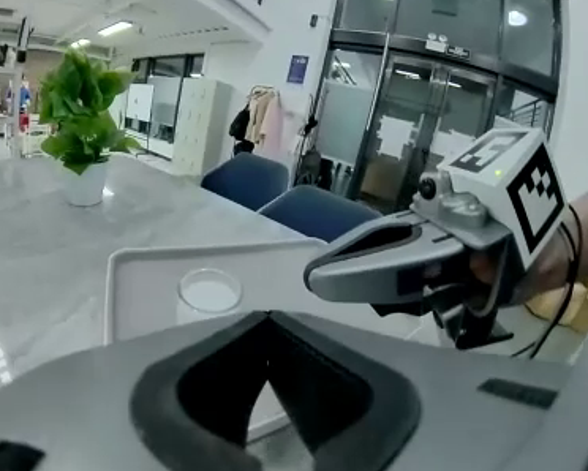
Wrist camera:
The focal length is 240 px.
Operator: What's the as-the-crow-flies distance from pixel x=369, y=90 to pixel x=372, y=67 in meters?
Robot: 0.39 m
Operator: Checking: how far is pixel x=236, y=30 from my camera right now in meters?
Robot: 2.85 m
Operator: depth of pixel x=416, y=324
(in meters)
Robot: 0.35 m
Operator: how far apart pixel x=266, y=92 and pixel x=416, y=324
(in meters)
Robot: 3.57 m
